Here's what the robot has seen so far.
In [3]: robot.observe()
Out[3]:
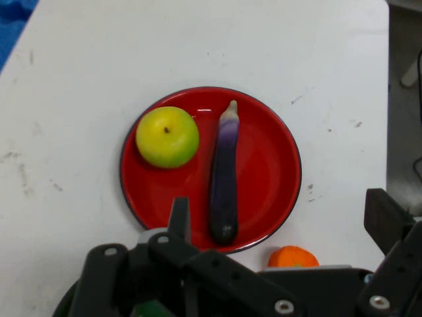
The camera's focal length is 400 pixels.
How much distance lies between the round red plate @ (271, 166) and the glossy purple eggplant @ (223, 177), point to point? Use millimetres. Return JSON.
{"result_mm": 87}
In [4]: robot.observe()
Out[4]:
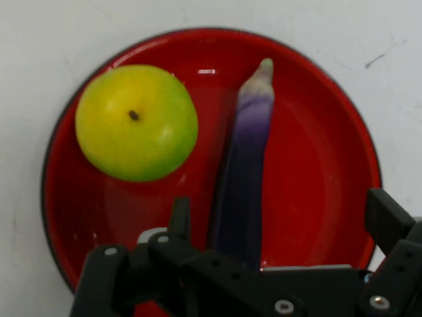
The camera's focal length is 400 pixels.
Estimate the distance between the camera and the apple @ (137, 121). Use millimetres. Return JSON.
{"result_mm": 252}
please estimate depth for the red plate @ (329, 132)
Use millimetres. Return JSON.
{"result_mm": 313}
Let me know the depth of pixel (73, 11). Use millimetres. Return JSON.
{"result_mm": 345}
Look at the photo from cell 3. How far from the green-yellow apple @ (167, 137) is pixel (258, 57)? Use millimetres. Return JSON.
{"result_mm": 242}
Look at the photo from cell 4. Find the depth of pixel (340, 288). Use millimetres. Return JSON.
{"result_mm": 107}
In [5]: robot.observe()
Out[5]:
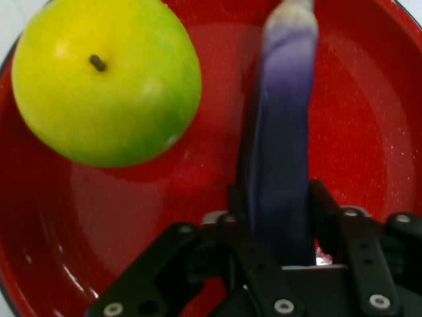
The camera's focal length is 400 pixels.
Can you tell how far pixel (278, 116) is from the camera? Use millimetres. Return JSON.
{"result_mm": 184}
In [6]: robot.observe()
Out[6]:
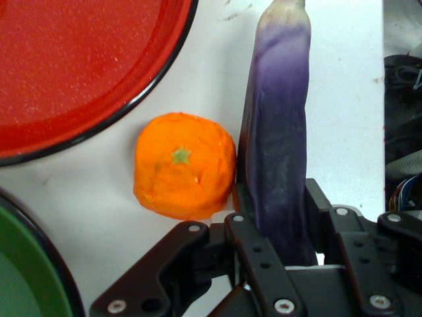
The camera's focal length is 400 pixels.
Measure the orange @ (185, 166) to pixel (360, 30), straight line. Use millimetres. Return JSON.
{"result_mm": 157}
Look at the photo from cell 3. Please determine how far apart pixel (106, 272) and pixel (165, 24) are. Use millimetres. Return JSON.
{"result_mm": 615}
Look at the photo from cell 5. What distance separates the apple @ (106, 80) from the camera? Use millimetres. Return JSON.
{"result_mm": 161}
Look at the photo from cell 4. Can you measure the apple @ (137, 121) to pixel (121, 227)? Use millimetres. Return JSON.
{"result_mm": 90}
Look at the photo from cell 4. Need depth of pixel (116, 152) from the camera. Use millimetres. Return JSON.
{"result_mm": 252}
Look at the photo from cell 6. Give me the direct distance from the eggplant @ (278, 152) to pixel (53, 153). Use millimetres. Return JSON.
{"result_mm": 125}
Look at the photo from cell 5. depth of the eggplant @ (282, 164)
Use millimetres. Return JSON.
{"result_mm": 181}
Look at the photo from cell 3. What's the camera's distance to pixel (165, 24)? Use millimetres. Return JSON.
{"result_mm": 672}
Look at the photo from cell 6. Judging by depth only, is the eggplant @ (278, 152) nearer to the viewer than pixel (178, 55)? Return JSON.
{"result": true}
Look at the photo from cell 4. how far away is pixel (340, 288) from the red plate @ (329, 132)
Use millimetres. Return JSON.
{"result_mm": 220}
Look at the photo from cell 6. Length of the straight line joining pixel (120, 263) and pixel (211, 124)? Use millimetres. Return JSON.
{"result_mm": 96}
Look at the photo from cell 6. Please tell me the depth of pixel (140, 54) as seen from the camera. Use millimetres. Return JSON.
{"result_mm": 245}
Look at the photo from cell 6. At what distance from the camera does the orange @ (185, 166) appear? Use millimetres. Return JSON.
{"result_mm": 194}
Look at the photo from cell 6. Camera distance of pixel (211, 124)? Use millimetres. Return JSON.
{"result_mm": 202}
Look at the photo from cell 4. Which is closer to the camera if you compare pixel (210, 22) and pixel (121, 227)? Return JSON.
{"result": "pixel (121, 227)"}
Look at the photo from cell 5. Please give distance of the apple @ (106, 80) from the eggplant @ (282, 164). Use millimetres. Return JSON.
{"result_mm": 85}
